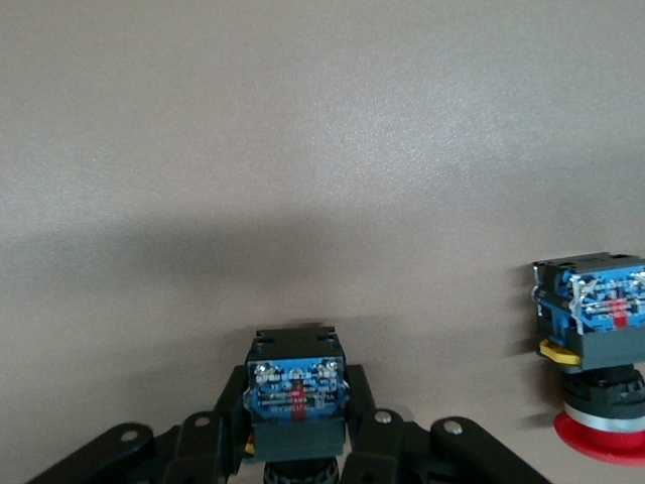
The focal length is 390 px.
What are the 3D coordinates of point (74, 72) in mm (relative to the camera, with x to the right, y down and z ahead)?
(-101, -69, 155)

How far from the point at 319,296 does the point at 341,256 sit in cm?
2.0

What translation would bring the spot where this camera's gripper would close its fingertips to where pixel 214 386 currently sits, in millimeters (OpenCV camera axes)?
(-38, 4, 9)

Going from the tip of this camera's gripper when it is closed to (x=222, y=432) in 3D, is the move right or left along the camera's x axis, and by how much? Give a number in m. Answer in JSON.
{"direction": "left", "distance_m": 0.019}

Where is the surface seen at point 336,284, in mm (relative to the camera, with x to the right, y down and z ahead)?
(5, 18, 167)

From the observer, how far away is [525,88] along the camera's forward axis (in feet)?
0.52

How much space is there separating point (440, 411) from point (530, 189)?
0.345 feet

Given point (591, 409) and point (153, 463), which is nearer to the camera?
point (153, 463)

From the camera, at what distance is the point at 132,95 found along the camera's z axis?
156mm

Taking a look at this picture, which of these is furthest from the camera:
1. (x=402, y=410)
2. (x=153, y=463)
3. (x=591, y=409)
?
(x=402, y=410)

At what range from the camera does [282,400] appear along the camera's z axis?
0.13 m

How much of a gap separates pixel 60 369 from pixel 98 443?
87 millimetres

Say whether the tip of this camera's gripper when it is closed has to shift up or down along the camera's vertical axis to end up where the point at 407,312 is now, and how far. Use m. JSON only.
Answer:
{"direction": "up", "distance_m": 0.030}

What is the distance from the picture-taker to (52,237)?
6.43 inches

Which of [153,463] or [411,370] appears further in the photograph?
[411,370]

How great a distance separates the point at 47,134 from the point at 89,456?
0.417 ft

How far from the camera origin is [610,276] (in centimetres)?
14.1

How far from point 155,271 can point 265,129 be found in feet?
0.25

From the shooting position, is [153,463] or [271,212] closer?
[153,463]

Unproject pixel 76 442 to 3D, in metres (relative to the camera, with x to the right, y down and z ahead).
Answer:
(-0.113, 0.090, 0.175)

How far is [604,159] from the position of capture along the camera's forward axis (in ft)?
0.53

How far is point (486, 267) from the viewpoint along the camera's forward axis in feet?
0.55

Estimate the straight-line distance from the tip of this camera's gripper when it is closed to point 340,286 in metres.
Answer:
0.04

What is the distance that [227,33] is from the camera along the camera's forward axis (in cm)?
15.4

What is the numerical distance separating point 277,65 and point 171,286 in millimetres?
102

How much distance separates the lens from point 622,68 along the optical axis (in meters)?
0.16

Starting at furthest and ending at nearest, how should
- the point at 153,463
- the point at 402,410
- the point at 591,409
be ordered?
the point at 402,410 > the point at 591,409 > the point at 153,463
